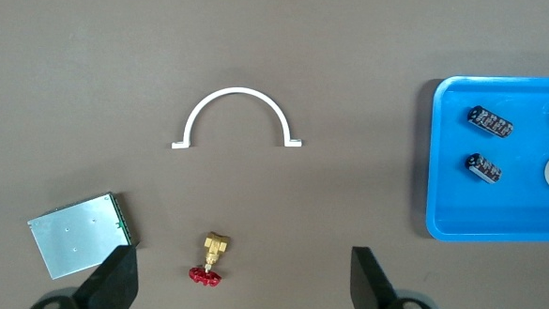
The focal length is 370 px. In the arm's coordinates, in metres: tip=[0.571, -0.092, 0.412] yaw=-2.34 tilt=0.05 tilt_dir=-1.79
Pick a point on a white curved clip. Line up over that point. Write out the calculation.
White curved clip: at (289, 143)
Spot straight below the gripper: (248, 152)
Offset right in the image: about 0.062 m
Offset up in the image: about 0.016 m
Image right, in the arm's axes = (cos(yaw), sin(yaw)) = (cos(-2.34), sin(-2.34)) = (-0.696, -0.718)
Image up, in the arm's axes = (-sin(yaw), cos(yaw)) = (0.718, -0.696)
Move = offset right * image right + offset up * image up = 0.062 * (-0.696, -0.718) + 0.016 * (0.718, -0.696) = (-0.032, -0.056) m
Goal = tip + move = (0.571, -0.092) + (-0.032, -0.056) = (0.539, -0.148) m
Length of the move = sqrt((-0.032)^2 + (-0.056)^2) = 0.064 m
Lined up already (within 0.02 m)? 0.064 >= 0.02, so no
